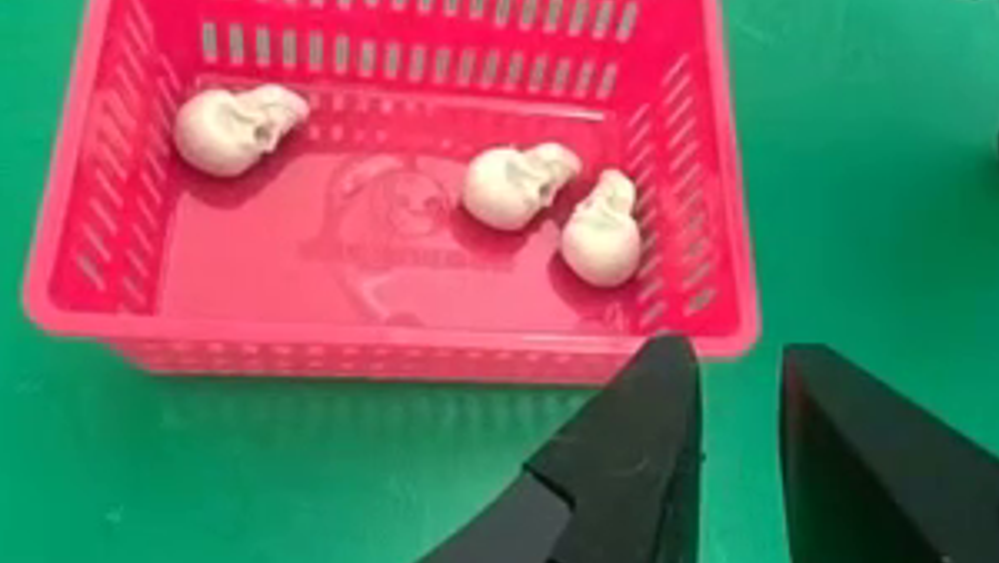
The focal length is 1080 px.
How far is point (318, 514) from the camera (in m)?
0.253
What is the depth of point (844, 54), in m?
0.377
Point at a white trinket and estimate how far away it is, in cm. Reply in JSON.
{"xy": [604, 241], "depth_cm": 29.0}
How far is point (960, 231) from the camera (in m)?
0.353
